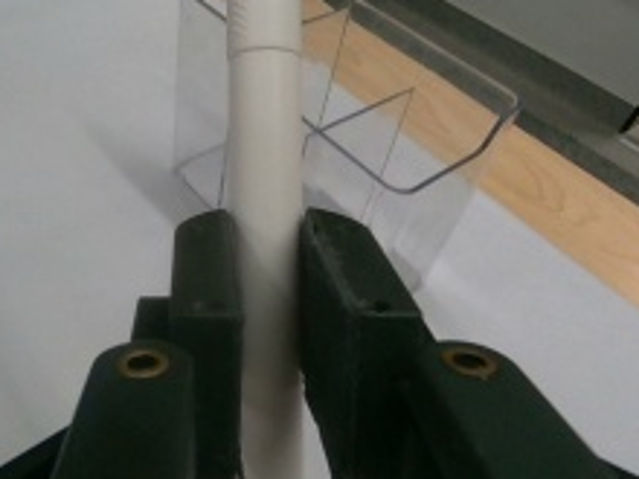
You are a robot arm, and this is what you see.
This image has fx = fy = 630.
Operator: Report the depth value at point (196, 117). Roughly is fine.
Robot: 28 centimetres
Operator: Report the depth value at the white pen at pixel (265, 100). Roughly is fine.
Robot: 9 centimetres
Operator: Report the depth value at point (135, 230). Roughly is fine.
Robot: 28 centimetres
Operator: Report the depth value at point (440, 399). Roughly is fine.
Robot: 7 centimetres
